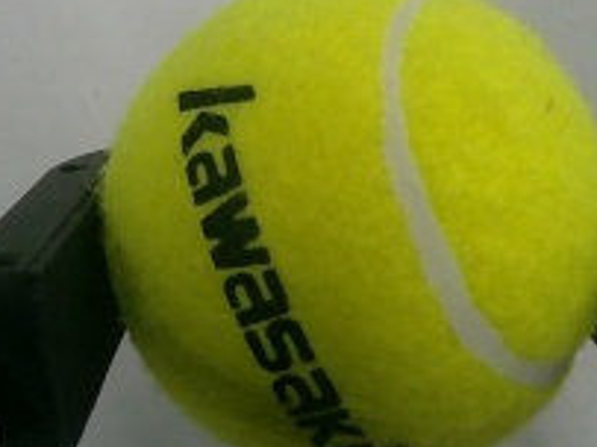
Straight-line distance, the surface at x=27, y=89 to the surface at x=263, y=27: 8.7 centimetres.
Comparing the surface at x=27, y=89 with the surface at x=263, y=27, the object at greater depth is the surface at x=27, y=89.
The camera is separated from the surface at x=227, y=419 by 8.0 centimetres.
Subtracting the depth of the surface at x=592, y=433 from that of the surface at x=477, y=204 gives -6.9 centimetres.
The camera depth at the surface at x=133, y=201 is 7.8 centimetres.
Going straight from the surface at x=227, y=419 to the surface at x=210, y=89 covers 4.0 centimetres.
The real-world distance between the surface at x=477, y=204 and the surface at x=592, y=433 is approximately 9.4 centimetres.
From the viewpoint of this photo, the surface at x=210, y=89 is 7.2 centimetres away.
